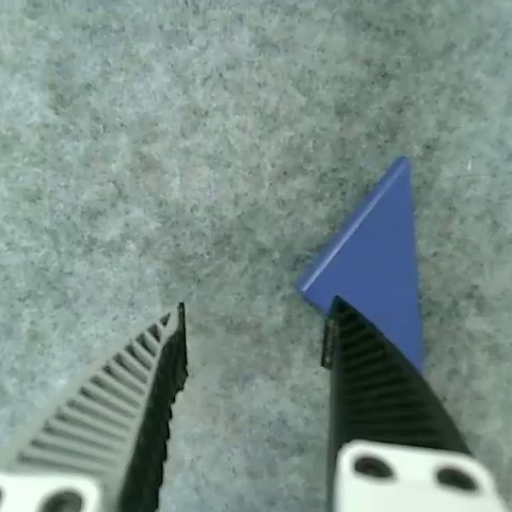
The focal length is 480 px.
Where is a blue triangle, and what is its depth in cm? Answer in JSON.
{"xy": [365, 267], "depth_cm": 13.7}
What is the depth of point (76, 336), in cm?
13.7
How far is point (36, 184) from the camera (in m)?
0.132
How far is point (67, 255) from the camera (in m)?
0.135
